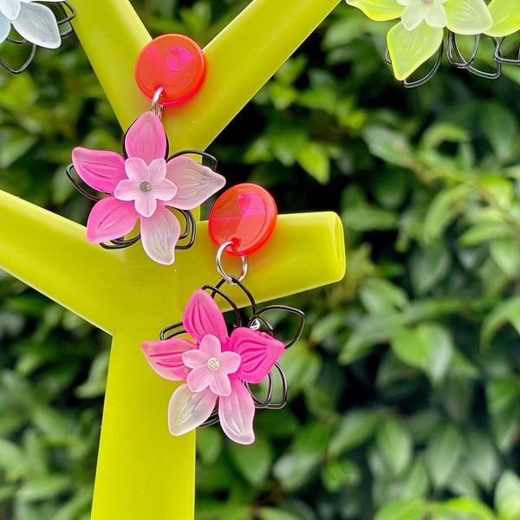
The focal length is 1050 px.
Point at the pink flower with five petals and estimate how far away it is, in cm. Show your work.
Position in the image: (213, 369)
Edge pixels: (198, 289), (230, 438)
Span in pixels = √((230 - 198)² + (438 - 289)²) = 152 px
Real span ≈ 3.2 cm
Depth = focal length · real span / span in pixels = 1050 · 3.2 / 152 = 22.1 cm
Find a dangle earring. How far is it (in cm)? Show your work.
Position in the image: (223, 344)
Edge pixels: (212, 422), (249, 183)
Span in pixels = √((249 - 212)² + (422 - 183)²) = 242 px
Real span ≈ 5.2 cm
Depth = focal length · real span / span in pixels = 1050 · 5.2 / 242 = 22.6 cm
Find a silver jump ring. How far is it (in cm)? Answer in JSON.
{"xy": [221, 267], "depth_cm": 22.8}
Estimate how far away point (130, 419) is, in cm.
23.4
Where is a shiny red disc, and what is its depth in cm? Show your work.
Position in the image: (243, 219)
Edge pixels: (223, 251), (263, 188)
Span in pixels = √((263 - 223)² + (251 - 188)²) = 75 px
Real span ≈ 1.6 cm
Depth = focal length · real span / span in pixels = 1050 · 1.6 / 75 = 22.4 cm
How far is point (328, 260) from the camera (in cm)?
22.4
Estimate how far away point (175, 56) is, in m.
0.238
